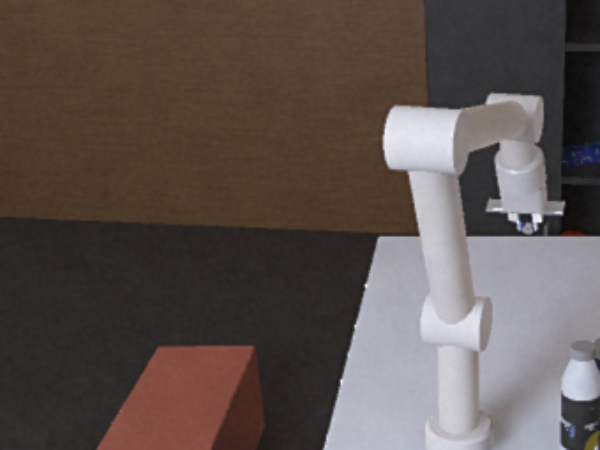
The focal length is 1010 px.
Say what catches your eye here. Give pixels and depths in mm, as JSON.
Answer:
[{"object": "bottle", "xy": [579, 401], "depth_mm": 1173}]

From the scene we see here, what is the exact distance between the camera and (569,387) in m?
1.175

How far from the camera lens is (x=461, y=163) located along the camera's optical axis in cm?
101.9

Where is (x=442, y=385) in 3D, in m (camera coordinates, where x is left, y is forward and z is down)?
(-0.172, 1.222, 0.197)

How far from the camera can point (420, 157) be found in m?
1.003

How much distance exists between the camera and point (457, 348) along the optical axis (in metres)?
1.187

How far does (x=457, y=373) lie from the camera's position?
1200mm

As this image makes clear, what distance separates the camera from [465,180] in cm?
225.7

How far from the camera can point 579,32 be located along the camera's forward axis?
7.133 feet

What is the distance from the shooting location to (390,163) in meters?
1.024
